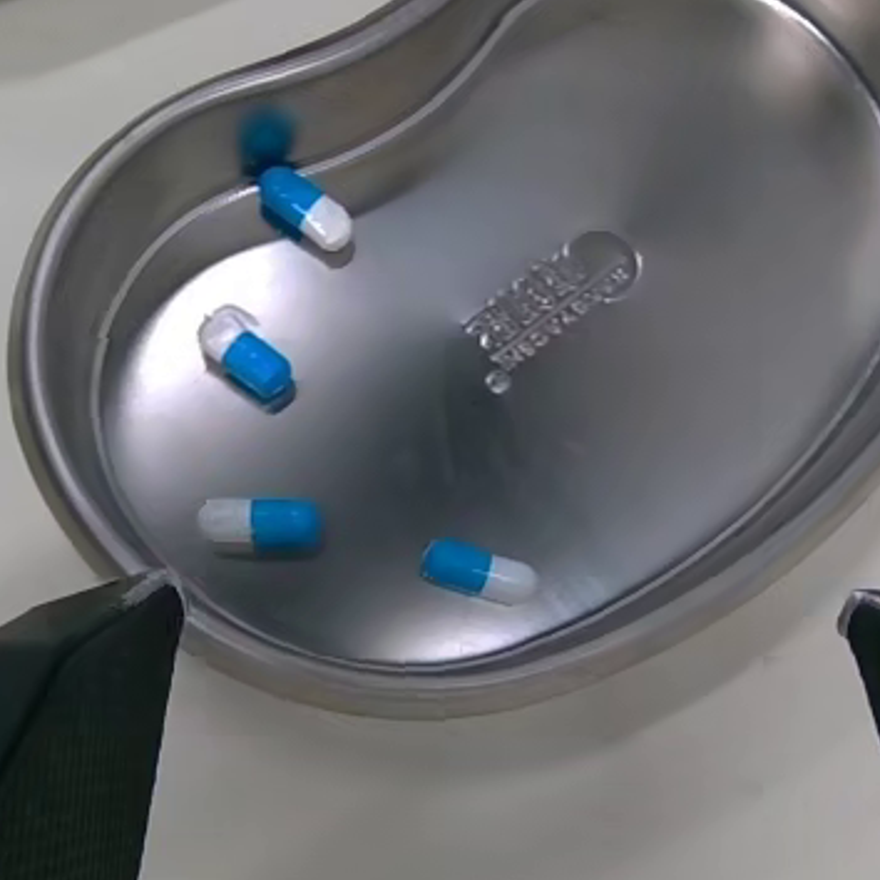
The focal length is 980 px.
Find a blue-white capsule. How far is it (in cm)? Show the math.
Pixel: (463, 568)
Endpoints: (423, 555), (532, 591)
Size in pixels = √((532 - 423)² + (591 - 555)²) = 115 px
Actual size ≈ 1.9 cm
Distance = focal length × actual size / size in pixels = 980 × 1.9 / 115 = 16.2 cm
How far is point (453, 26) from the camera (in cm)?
16.7
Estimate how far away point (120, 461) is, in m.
0.159
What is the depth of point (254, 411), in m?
0.164
